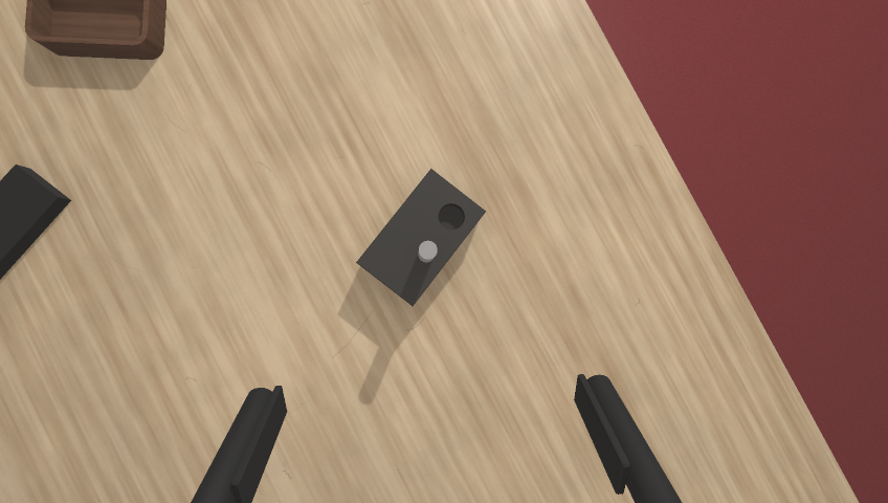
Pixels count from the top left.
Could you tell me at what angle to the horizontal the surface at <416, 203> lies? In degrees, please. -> 0 deg.
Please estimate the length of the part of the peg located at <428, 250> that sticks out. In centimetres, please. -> 3.8 centimeters.
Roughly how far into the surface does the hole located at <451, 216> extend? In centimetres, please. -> 0.8 centimeters.
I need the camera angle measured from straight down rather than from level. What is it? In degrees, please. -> 5 deg.
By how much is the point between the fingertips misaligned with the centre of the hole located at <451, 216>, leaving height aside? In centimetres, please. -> 7.1 centimeters.
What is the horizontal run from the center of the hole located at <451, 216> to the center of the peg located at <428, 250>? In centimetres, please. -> 2.8 centimeters.
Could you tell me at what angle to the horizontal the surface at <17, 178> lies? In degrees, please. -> 0 deg.
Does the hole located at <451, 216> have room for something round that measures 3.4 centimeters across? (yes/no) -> No.
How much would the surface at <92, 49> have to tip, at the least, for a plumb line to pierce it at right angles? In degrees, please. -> 90 deg.
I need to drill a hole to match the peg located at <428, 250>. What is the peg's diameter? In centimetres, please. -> 1.0 centimeters.
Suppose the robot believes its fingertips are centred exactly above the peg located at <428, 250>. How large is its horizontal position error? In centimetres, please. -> 4.6 centimeters.
